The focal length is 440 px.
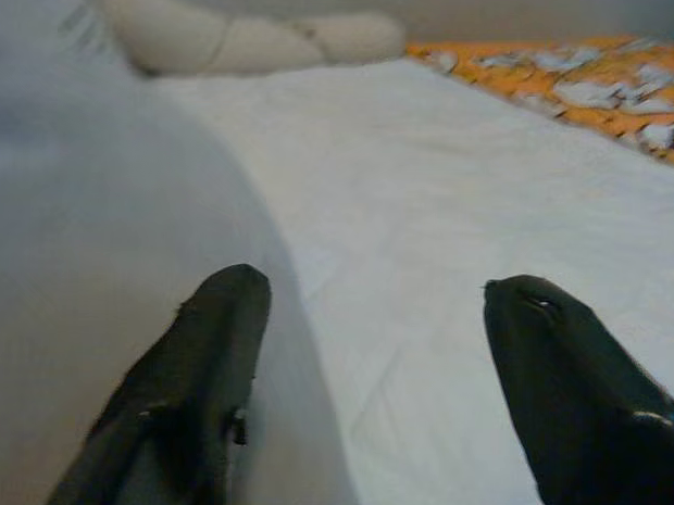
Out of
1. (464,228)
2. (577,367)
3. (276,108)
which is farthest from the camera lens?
(276,108)

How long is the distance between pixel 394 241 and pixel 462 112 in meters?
0.458

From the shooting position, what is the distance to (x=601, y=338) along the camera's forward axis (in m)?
0.071

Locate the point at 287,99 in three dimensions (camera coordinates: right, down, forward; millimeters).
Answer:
(-94, -290, 851)

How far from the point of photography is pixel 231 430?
7.3 cm

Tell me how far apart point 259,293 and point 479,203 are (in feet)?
1.586

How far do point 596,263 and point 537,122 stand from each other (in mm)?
418

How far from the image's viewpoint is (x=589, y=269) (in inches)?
17.04

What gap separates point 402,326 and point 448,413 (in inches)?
3.32

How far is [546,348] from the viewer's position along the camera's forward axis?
7.4cm

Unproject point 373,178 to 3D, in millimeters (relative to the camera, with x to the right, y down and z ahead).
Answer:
(47, -96, 584)

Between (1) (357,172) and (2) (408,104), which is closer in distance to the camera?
(1) (357,172)

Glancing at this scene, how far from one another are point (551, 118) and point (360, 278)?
22.93 inches

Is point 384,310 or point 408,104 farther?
point 408,104

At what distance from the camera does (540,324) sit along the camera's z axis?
3.03 inches

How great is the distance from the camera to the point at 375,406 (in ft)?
0.952

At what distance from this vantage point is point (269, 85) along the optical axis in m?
0.913

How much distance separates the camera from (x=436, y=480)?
251 millimetres

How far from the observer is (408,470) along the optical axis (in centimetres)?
25.5

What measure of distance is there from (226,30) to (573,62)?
0.813 meters

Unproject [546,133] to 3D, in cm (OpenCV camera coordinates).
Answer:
(34.3, -19.6, 73.2)

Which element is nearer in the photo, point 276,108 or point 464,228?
point 464,228

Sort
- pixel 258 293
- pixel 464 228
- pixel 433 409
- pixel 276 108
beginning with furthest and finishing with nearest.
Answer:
pixel 276 108
pixel 464 228
pixel 433 409
pixel 258 293
